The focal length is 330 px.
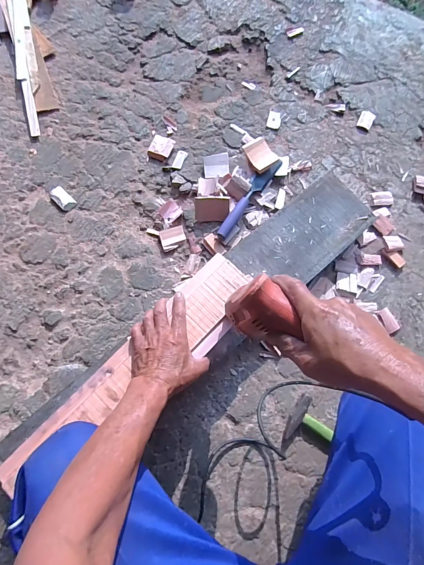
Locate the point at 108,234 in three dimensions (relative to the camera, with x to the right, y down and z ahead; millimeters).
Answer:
(-230, -107, 729)

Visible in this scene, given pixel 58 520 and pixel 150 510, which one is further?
pixel 150 510

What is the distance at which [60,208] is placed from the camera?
2.408ft

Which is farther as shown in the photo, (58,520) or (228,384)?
(228,384)

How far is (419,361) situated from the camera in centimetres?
29.6

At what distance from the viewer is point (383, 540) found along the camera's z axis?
377 millimetres

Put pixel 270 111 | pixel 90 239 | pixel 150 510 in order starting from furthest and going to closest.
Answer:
pixel 270 111
pixel 90 239
pixel 150 510

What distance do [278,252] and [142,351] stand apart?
32.9 centimetres

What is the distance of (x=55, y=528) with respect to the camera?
10.86 inches

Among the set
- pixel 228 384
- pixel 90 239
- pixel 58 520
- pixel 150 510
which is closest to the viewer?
pixel 58 520

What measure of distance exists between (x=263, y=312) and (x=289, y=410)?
0.37 m

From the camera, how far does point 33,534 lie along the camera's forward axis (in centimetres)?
27.4

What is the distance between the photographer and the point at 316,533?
0.42 metres

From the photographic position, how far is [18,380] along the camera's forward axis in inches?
25.35

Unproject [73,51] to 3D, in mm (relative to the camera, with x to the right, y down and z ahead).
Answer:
(-350, -585, 833)

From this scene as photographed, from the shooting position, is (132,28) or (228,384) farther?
(132,28)

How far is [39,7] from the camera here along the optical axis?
33.26 inches

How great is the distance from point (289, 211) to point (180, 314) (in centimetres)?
32.7

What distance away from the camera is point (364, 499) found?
0.41m

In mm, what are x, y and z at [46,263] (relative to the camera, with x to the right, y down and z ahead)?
(-356, -40, 705)

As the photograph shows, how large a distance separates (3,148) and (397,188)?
0.92m

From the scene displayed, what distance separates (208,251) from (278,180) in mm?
237

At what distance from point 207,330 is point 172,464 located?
27.2 centimetres
